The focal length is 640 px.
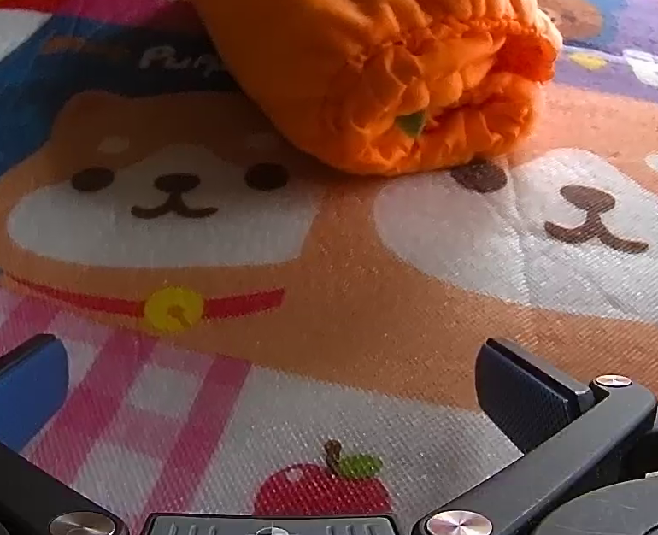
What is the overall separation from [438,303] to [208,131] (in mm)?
123

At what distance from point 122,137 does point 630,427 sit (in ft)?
0.724

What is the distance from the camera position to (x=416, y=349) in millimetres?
176

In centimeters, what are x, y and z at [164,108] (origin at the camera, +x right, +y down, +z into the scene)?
(-7.1, -6.9, 26.6)

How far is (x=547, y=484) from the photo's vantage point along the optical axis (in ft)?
0.243

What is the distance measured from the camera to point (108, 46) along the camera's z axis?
0.310m

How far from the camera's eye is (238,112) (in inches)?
10.38

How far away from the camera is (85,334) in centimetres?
17.1

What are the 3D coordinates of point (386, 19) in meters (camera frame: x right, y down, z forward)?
(0.019, -0.077, 0.189)

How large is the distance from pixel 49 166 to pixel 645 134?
259mm

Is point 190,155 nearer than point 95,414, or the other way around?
point 95,414

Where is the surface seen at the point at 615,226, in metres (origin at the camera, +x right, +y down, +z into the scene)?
(0.105, -0.013, 0.217)

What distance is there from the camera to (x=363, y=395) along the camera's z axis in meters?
0.164

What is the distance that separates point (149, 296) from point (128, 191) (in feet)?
0.178

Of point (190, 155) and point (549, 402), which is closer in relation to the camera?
point (549, 402)

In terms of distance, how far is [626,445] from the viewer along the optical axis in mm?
83

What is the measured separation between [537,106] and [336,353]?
0.133m

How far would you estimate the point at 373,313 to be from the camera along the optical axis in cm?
18.5

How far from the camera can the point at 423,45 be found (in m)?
0.191

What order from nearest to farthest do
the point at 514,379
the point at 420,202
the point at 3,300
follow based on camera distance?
1. the point at 514,379
2. the point at 3,300
3. the point at 420,202

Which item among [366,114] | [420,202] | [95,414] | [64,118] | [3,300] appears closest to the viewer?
[95,414]

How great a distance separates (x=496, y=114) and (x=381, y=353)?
0.352ft

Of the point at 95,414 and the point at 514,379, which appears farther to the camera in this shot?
the point at 95,414
